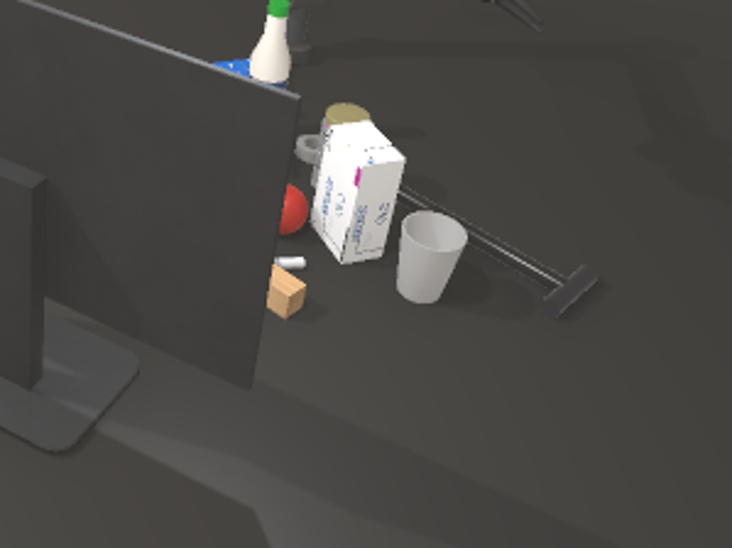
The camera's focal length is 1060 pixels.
Between the monitor near (x=50, y=182) and the box near (x=356, y=192), the greater distance from the camera belongs to the box.
Going straight from the box near (x=356, y=192) to the cup near (x=427, y=265) covers thirteen centimetres.
Measured from the camera, the spot at (x=319, y=37) is one hundred ninety-three centimetres away.
For the spot at (x=361, y=216) versus the spot at (x=630, y=152), the deeper object is the spot at (x=630, y=152).
Looking at the spot at (x=228, y=211) and the spot at (x=419, y=258), the one further back is the spot at (x=419, y=258).
Comparing the spot at (x=79, y=294) with the spot at (x=581, y=324), the object at greater depth is the spot at (x=581, y=324).
From the lens, the cup near (x=427, y=265) is about one hundred thirty-four centimetres away.
